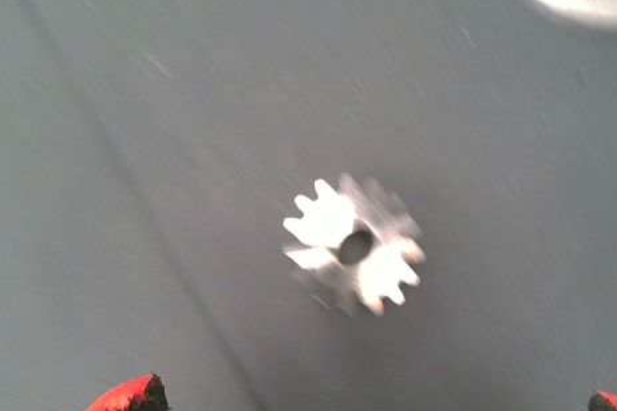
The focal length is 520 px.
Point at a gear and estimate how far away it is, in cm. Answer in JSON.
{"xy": [356, 233], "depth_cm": 18.6}
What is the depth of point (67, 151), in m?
0.18
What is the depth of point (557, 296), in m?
0.19
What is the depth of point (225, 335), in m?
0.18
